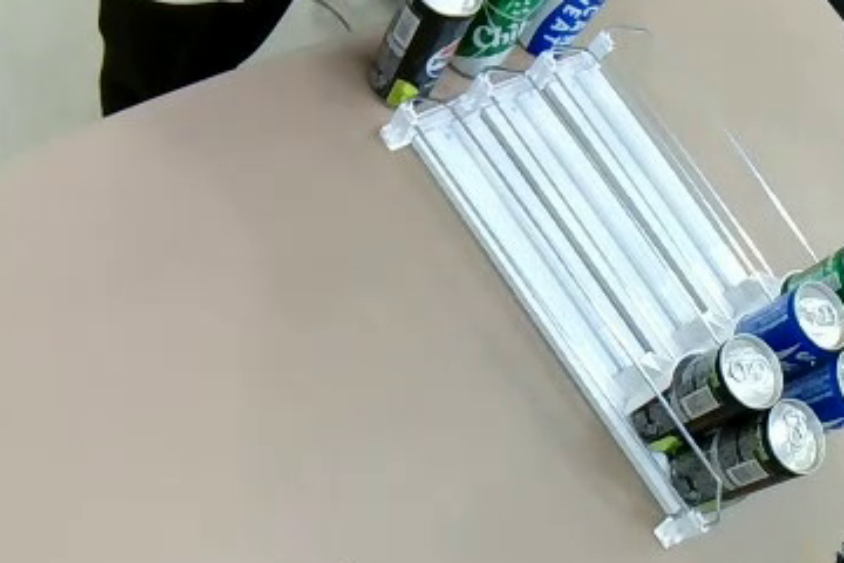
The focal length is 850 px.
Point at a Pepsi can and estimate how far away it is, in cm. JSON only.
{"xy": [805, 327], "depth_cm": 55.6}
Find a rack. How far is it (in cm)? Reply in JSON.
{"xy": [601, 221], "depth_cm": 68.5}
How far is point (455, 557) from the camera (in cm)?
53.9
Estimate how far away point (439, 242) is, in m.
0.614
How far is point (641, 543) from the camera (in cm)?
60.6
